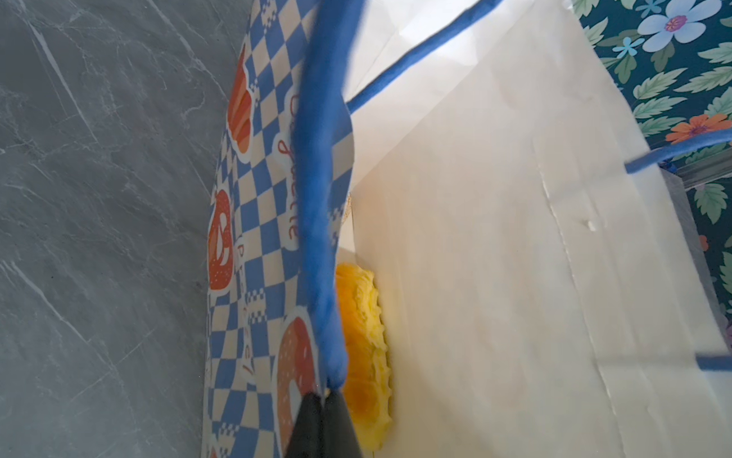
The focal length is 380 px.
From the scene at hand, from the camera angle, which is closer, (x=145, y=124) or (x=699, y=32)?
(x=145, y=124)

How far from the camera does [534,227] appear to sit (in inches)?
8.59

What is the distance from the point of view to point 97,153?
32.0 cm

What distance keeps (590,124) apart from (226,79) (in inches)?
14.21

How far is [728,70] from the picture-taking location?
623 mm

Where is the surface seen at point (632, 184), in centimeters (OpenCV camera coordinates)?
(11.5, -1.9, 17.7)

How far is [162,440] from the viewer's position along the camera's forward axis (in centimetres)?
28.8

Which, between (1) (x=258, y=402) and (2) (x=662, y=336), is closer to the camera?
(1) (x=258, y=402)

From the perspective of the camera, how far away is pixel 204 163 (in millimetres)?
365

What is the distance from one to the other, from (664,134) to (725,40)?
202 millimetres

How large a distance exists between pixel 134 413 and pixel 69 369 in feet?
0.189

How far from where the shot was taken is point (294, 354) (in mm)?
111

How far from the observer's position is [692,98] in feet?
2.213

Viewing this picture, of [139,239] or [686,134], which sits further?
[686,134]

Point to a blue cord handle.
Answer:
(320, 150)

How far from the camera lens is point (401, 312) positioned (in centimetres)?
30.8

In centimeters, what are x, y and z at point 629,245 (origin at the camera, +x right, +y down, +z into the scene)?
(11.5, 0.6, 18.1)

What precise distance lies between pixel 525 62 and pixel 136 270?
324 millimetres
